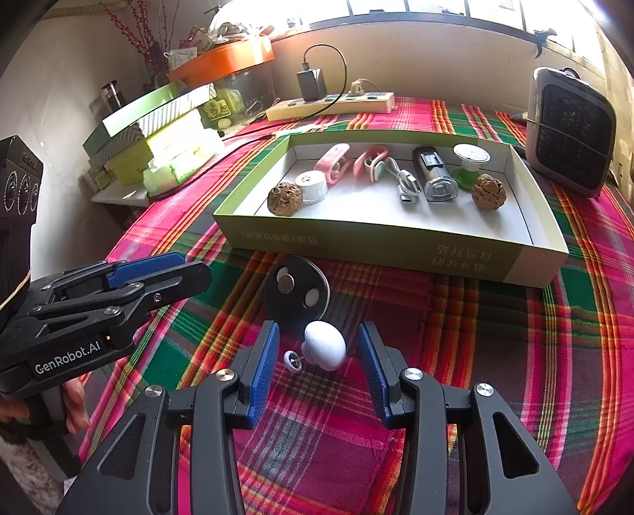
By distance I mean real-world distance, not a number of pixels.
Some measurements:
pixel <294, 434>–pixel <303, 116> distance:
0.487 metres
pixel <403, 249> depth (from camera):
0.130 metres
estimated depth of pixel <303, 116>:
0.424 metres
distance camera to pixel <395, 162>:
0.208 metres
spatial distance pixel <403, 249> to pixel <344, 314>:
0.050 metres
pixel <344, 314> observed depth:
0.137 metres
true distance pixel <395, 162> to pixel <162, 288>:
0.208 metres
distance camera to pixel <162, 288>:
0.104 metres
